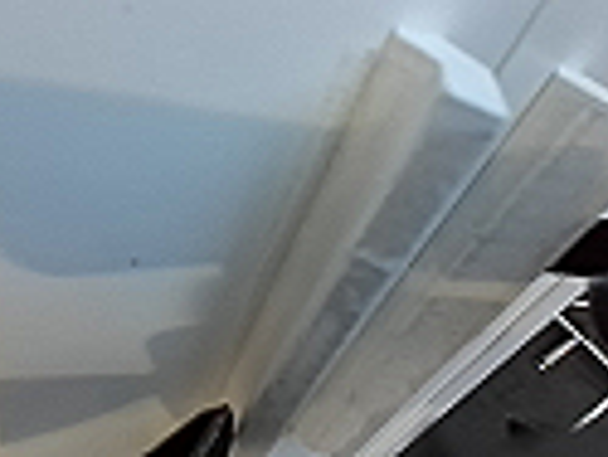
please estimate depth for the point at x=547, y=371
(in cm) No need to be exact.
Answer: roughly 174 cm
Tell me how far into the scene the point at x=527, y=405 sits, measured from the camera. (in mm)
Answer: roughly 1562 mm
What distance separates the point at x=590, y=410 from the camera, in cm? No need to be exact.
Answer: roughly 166 cm
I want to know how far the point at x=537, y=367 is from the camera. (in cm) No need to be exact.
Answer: roughly 175 cm
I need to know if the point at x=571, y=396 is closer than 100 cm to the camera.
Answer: no
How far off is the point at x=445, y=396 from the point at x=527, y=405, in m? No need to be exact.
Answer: roughly 1.27 m
